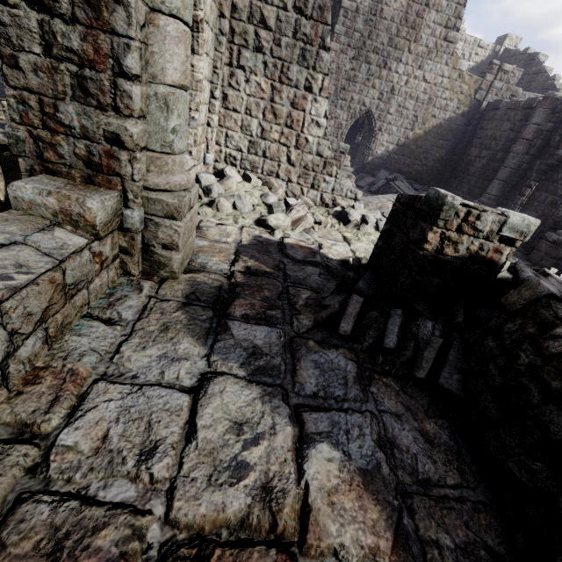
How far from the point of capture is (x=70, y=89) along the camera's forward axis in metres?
2.85

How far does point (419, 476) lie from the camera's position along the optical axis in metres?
2.56

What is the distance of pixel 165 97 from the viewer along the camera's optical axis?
319 cm

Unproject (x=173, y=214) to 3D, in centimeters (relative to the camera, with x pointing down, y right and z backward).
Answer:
(-87, -141, -368)

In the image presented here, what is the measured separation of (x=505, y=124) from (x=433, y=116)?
3.72 meters

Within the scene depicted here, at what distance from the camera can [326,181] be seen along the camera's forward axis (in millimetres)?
8758

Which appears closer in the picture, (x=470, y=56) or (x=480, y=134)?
(x=480, y=134)

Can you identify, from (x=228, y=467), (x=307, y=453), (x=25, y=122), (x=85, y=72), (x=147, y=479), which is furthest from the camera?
(x=25, y=122)

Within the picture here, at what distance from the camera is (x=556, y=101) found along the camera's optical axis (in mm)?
11883

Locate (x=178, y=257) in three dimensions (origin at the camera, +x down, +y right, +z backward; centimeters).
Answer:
(-33, -146, -400)

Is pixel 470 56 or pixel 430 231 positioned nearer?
pixel 430 231

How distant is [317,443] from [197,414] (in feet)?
3.70

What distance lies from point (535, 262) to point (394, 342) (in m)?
11.2

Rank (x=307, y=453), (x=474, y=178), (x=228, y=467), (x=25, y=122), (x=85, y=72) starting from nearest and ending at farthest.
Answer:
(x=228, y=467)
(x=307, y=453)
(x=85, y=72)
(x=25, y=122)
(x=474, y=178)

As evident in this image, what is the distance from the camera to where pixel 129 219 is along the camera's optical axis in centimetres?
351

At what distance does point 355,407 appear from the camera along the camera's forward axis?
9.94 feet

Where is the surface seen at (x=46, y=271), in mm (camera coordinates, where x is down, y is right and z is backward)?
(-80, -2041, -2451)

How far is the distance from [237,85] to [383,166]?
13.2m

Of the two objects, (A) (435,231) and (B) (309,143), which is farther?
(B) (309,143)

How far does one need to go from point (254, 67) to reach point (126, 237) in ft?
20.7

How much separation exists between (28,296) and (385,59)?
19338mm

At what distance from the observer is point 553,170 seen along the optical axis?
12.0 meters

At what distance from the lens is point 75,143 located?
310 cm
